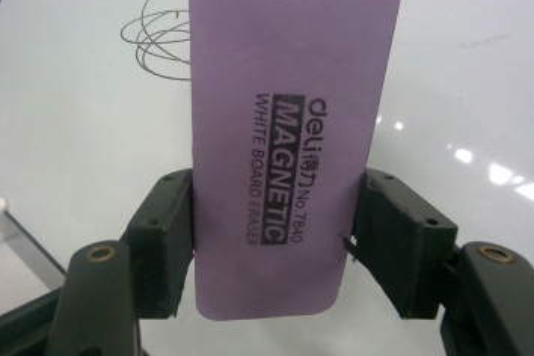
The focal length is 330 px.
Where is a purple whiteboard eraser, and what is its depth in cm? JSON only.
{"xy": [288, 50], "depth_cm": 7.9}
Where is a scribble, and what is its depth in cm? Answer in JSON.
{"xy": [157, 32], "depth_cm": 20.7}
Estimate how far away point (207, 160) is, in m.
0.088
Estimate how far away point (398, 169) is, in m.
0.154
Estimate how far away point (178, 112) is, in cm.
19.3
